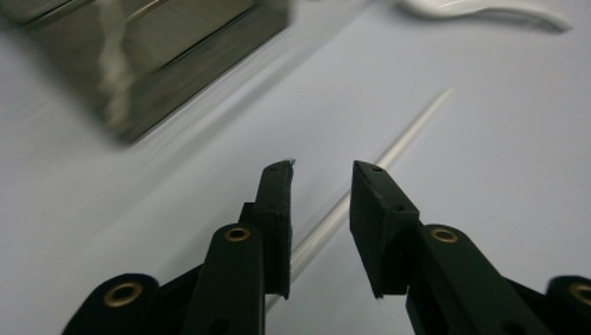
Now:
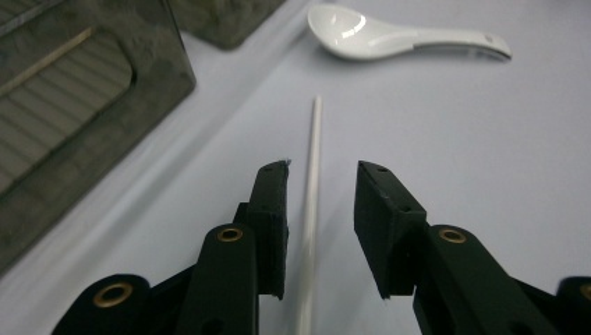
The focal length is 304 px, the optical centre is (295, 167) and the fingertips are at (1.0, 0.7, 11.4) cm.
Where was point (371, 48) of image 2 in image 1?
[444, 7]
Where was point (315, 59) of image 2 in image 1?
[391, 14]
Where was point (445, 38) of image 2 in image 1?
[511, 5]
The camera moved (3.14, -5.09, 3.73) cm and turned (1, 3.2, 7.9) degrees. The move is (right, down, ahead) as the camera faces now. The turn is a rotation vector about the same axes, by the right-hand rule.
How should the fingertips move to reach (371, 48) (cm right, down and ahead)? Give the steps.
Same point in image 1: (444, 7)
Lens distortion: small
Corrected for the turn = (444, 7) rotated by (-1, -3.2, -7.9) degrees = (400, 0)
Shift in y = 0 - 48 = -48 px
Pixels from centre = 0 - 167 = -167 px
Depth = (focal length × move down - pixels from centre × move ahead) / shift = (304 × (-5.09) - (-167) × 3.73) / (-48) = (-1547.36 - (-622.91)) / (-48) = -924.45 / (-48) = 19.3 cm
Right of the camera = (x - centre x) × depth / focal length = (371 - 295) × 19.3 / 304 = 4.8 cm
Down from the camera = (y - centre y) × depth / focal length = (48 - 167) × 19.3 / 304 = -7.6 cm
From the fingertips = (right, down, depth) - fingertips = (4.8, -7.6, 19.3) - (1.0, 0.7, 11.4) = (3.8, -8.3, 7.9) cm
Is that point where the fingertips would close? no
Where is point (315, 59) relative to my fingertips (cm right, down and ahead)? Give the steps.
Same point in image 1: (391, 14)
Lens distortion: small
Corrected for the turn = (391, 14) rotated by (-1, -3.2, -7.9) degrees = (351, 12)
Shift in y = 12 - 59 = -47 px
Pixels from centre = 12 - 167 = -155 px
Depth = (focal length × move down - pixels from centre × move ahead) / shift = (304 × (-5.09) - (-155) × 3.73) / (-47) = (-1547.36 - (-578.15)) / (-47) = -969.21 / (-47) = 20.6 cm
Right of the camera = (x - centre x) × depth / focal length = (315 - 295) × 20.6 / 304 = 1.4 cm
Down from the camera = (y - centre y) × depth / focal length = (59 - 167) × 20.6 / 304 = -7.3 cm
From the fingertips = (right, down, depth) - fingertips = (1.4, -7.3, 20.6) - (1.0, 0.7, 11.4) = (0.4, -8.0, 9.2) cm
Is that point where the fingertips would close? no
